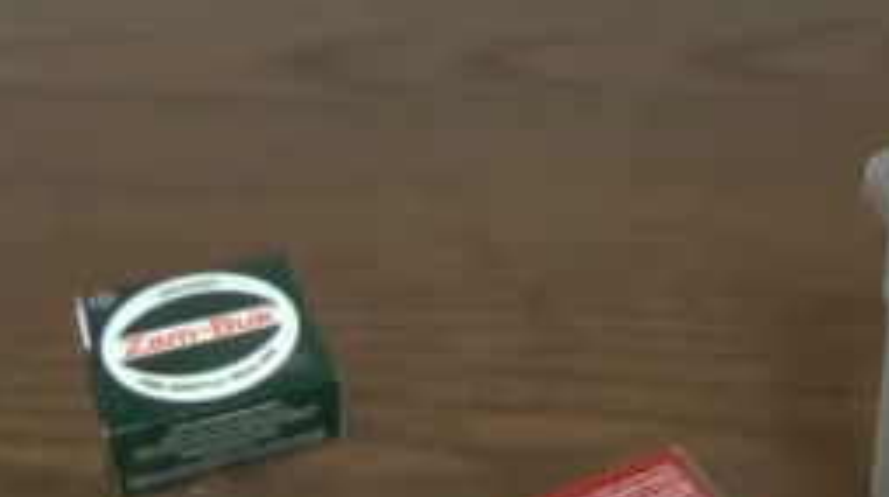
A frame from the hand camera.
**Suppose the green box near 215,372 moved straight down the image without any sideways drift. Would it end up in the right half of the frame?
[1] no
[2] yes**
1

**To tow the green box near 215,372 toward the nearer side edge of the picture, do you pull it right?
[1] no
[2] yes**
1

